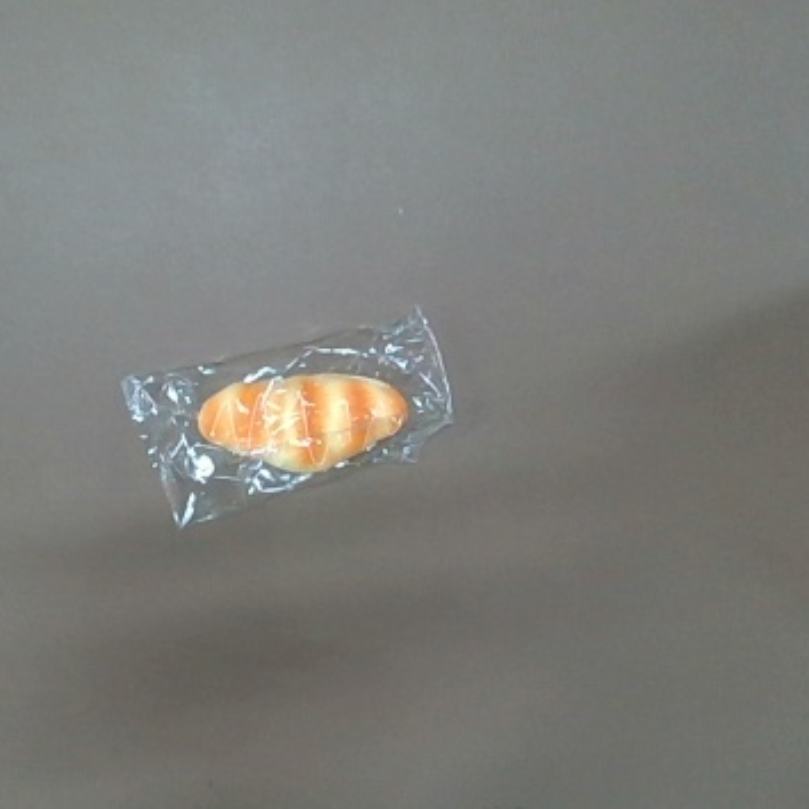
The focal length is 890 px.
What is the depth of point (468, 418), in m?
0.578
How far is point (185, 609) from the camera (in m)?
0.598
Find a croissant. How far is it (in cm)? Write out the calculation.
Pixel: (304, 425)
Edge pixels: (199, 423), (402, 423)
Apparent size = 402 - 199 = 203 px
True size ~ 12.8 cm
Distance from the camera = focal length * true size / apparent size = 890 * 12.8 / 203 = 56.1 cm
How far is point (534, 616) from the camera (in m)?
0.610
